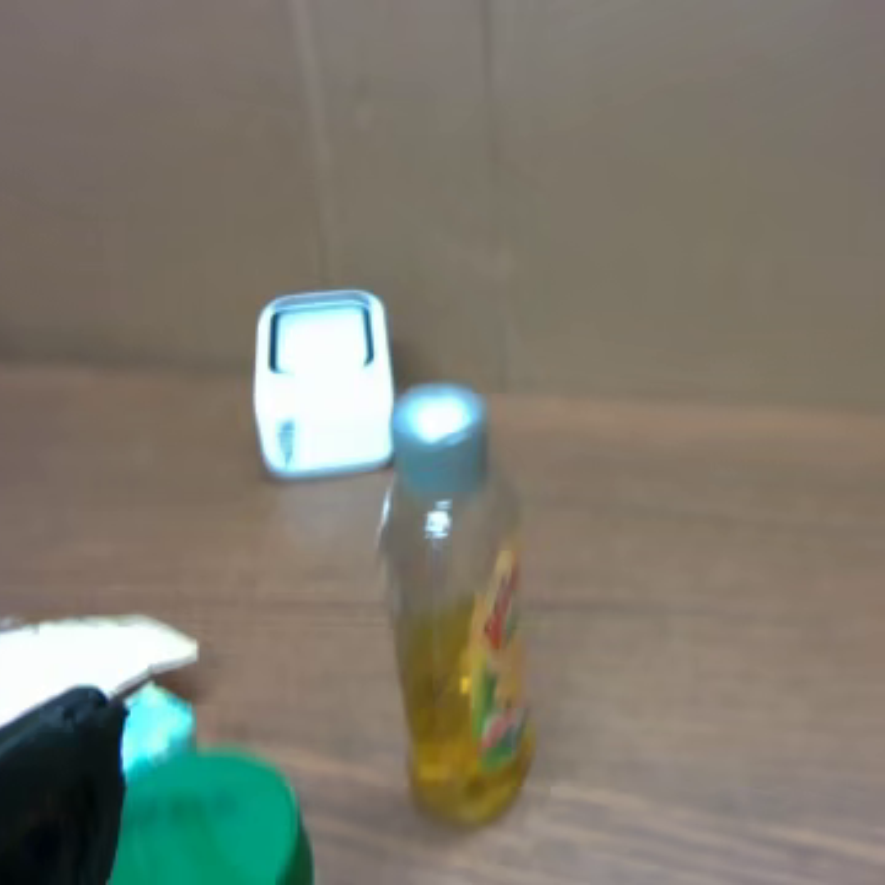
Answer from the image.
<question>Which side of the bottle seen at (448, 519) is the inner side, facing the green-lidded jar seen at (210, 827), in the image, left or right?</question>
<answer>Left.</answer>
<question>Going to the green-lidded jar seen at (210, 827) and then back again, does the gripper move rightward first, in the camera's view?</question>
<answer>No.</answer>
